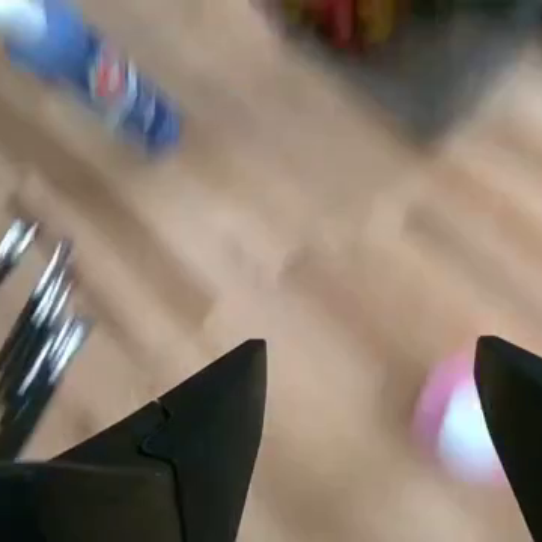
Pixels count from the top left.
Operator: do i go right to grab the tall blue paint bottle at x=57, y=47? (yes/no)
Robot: no
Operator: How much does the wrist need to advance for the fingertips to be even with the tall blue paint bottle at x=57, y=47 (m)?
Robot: 0.229 m
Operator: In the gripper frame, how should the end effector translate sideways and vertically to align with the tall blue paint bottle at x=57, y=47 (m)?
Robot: 0.180 m to the left and 0.081 m up
